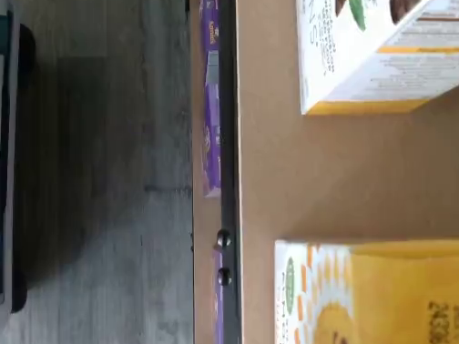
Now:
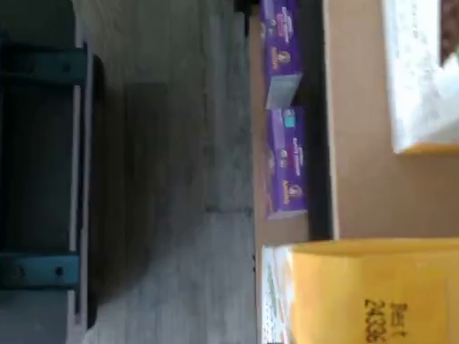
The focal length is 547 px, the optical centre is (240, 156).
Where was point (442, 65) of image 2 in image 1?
[337, 14]
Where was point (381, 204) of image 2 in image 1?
[287, 166]
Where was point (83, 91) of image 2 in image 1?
[7, 61]
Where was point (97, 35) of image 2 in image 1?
[30, 5]
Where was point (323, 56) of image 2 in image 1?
[233, 13]
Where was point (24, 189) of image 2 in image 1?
out of view
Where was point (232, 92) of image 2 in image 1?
[172, 68]
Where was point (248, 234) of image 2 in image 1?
[187, 213]
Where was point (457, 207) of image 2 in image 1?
[363, 169]
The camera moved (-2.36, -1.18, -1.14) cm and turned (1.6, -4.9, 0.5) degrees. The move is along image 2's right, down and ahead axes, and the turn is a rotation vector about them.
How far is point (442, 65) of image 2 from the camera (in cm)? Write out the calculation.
Match in image 1: (337, 14)
Lens distortion: small
Corrected for the turn = (337, 14) rotated by (-1.6, 4.9, -0.5) degrees = (384, 27)
Parallax in x = 384 - 442 = -58 px
Pixels from centre = 384 - 240 = 144 px
Depth = (focal length * move right - pixels from centre * move ahead) / parallax = (547 * (-2.36) - 144 * (-1.14)) / (-58) = (-1290.92 - (-164.16)) / (-58) = -1126.76 / (-58) = 19.4 cm
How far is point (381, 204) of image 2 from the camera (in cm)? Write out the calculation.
Match in image 1: (287, 166)
Lens distortion: small
Corrected for the turn = (287, 166) rotated by (-1.6, 4.9, -0.5) degrees = (335, 181)
Parallax in x = 335 - 381 = -46 px
Pixels from centre = 335 - 240 = 95 px
Depth = (focal length * move right - pixels from centre * move ahead) / parallax = (547 * (-2.36) - 95 * (-1.14)) / (-46) = (-1290.92 - (-108.3)) / (-46) = -1182.62 / (-46) = 25.7 cm
